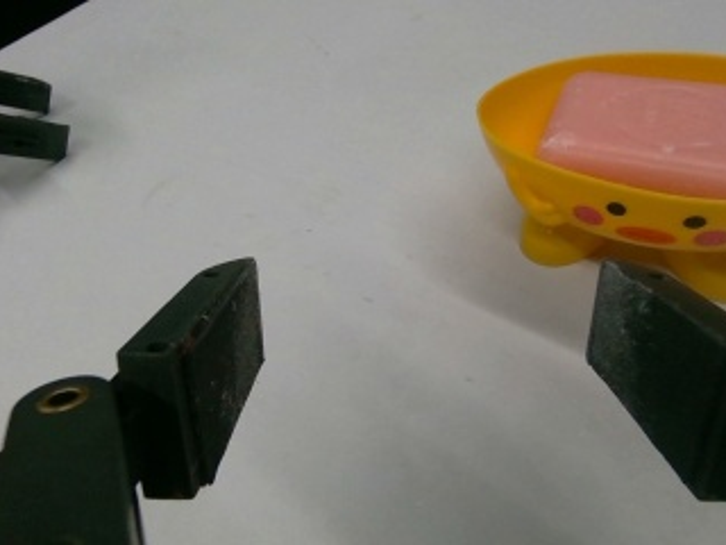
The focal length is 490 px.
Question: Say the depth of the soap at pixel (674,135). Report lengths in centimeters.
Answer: approximately 14.8 centimeters

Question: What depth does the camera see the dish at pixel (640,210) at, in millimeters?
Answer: approximately 140 millimeters

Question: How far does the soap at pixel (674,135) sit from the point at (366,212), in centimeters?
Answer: approximately 13.2 centimeters

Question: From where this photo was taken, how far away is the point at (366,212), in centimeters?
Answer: approximately 23.8 centimeters

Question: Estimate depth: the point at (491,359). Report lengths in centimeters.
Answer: approximately 17.8 centimeters

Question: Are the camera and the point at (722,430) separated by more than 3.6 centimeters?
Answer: yes

